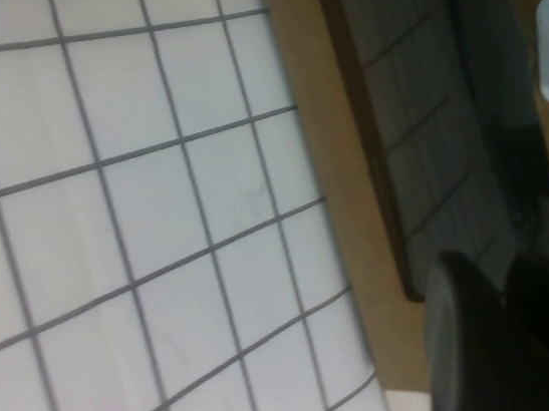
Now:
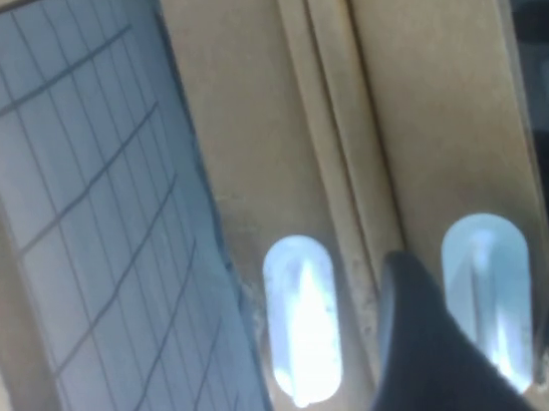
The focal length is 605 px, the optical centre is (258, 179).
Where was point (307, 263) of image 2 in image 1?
out of view
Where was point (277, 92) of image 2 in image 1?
out of view
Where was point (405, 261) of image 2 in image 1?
on the gripper
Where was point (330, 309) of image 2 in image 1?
out of view
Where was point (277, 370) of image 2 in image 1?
[544, 85]
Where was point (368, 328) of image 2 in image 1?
out of view
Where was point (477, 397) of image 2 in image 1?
on the gripper
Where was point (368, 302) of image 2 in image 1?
out of view
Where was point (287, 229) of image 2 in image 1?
out of view
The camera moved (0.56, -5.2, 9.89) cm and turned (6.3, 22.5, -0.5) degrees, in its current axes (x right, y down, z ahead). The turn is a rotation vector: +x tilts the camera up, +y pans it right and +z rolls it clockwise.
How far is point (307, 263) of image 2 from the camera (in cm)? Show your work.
Same point in image 1: out of view, so can't triangulate
Estimated depth ≈ 13.5 cm
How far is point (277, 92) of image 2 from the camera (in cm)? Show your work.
Same point in image 1: out of view, so can't triangulate
Estimated depth ≈ 13.2 cm
